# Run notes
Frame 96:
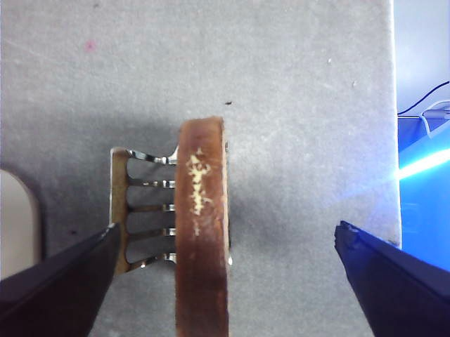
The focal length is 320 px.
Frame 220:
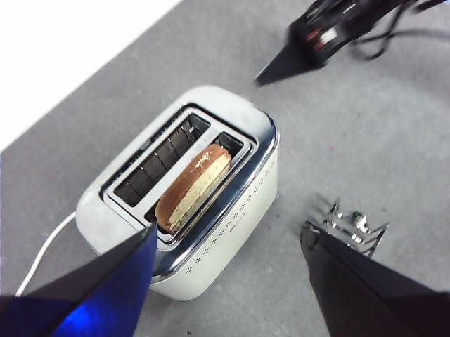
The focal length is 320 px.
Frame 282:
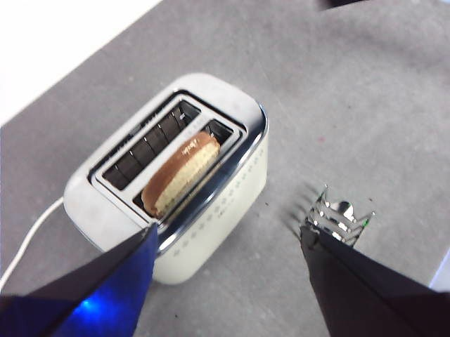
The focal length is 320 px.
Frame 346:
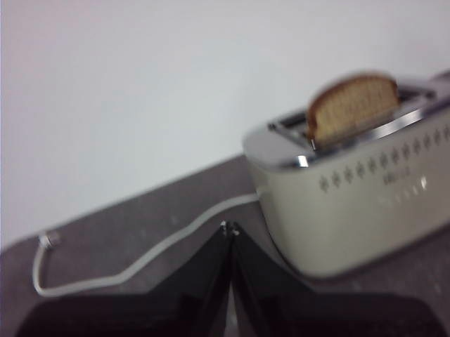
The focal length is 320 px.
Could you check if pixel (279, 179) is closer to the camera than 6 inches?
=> No.
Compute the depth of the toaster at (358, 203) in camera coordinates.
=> 13.3 inches.
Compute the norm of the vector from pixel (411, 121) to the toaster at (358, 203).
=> 3.8 inches.
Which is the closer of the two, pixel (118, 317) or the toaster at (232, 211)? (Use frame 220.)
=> Pixel (118, 317).
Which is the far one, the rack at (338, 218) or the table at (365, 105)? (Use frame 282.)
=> The table.
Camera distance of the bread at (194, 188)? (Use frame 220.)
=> 12.6 inches.
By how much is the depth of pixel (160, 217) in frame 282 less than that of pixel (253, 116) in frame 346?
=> 19.1 inches.
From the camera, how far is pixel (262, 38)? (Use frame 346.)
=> 29.6 inches.
